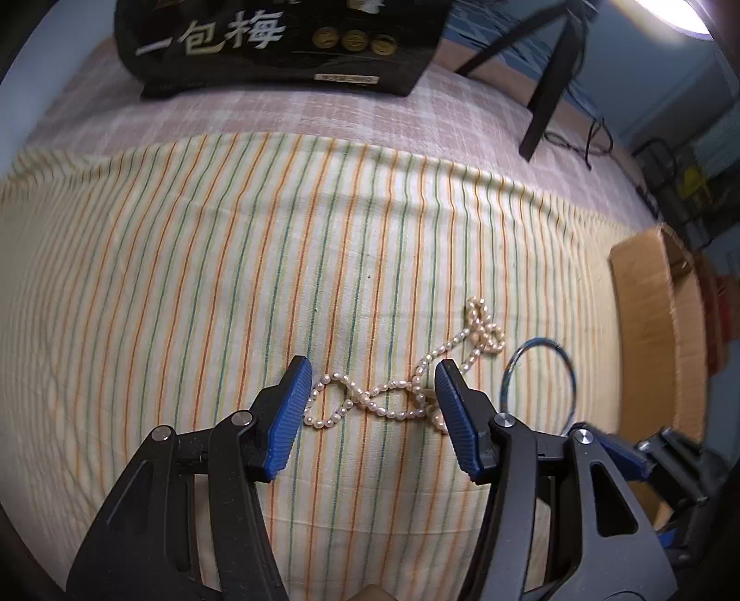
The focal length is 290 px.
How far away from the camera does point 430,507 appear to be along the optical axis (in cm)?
10.8

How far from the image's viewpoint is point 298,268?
12.7 centimetres

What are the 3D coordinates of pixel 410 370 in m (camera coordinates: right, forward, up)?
(0.018, 0.127, -0.036)

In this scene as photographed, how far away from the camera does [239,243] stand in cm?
12.3

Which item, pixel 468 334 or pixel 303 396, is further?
pixel 468 334

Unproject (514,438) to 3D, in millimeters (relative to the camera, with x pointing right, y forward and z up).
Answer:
(41, 66, -42)

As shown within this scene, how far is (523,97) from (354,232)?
31.8 cm

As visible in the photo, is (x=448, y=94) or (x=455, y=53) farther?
(x=455, y=53)

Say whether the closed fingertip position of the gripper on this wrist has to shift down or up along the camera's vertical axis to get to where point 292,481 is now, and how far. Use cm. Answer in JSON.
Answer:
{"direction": "down", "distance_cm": 4.8}

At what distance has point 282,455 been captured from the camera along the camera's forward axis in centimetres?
7.4

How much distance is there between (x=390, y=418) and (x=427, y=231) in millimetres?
96

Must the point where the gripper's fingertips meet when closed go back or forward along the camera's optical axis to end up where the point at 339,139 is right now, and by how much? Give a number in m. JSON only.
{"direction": "forward", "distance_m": 0.022}

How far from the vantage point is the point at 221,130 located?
0.14 metres

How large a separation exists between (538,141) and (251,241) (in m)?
0.26

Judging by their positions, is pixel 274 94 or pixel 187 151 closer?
pixel 187 151

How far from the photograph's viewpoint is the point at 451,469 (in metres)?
0.12

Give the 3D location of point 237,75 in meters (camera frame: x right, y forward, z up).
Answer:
(-0.096, 0.144, 0.156)

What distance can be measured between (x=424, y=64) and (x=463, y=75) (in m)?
0.12

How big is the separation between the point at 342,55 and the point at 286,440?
0.726 feet

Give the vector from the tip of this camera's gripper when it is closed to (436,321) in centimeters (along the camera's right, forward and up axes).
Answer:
(3.2, 0.6, 2.0)

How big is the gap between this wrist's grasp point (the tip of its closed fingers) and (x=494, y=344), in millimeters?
66

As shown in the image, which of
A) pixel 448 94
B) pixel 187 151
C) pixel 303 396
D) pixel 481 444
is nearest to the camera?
pixel 481 444

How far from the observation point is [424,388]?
12.6 cm

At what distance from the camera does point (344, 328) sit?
12.5 cm

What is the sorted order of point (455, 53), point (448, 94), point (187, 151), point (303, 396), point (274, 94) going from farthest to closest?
1. point (455, 53)
2. point (448, 94)
3. point (274, 94)
4. point (187, 151)
5. point (303, 396)

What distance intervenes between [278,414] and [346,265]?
0.08 metres

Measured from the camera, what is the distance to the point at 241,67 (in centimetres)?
13.9
